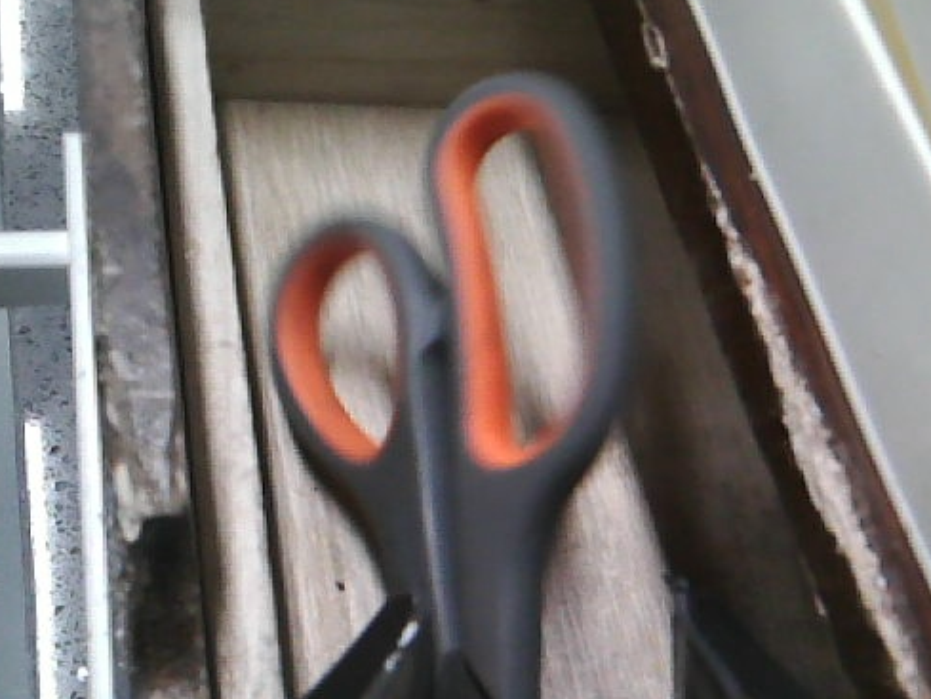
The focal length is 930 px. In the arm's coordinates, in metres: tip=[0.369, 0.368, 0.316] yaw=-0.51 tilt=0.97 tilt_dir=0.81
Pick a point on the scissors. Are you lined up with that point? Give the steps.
Scissors: pixel (457, 498)
Going straight down, the gripper lands at: (532, 689)
Error right in the image ~ -0.012 m
Error up in the image ~ 0.026 m
Image right, in the arm's axes = (cos(yaw), sin(yaw)) = (cos(-0.51), sin(-0.51)) = (0.873, -0.488)
Image up, in the arm's axes = (-sin(yaw), cos(yaw)) = (0.488, 0.873)
Move = error right * image right + error up * image up = -0.012 * (0.873, -0.488) + 0.026 * (0.488, 0.873) = (0.002, 0.029) m
New position = tip + move = (0.369, 0.368) + (0.002, 0.029) = (0.371, 0.397) m
Distance to move = sqrt(0.002**2 + 0.029**2) = 0.029 m
Lined up (within 0.02 m)? 0.029 >= 0.02, so no
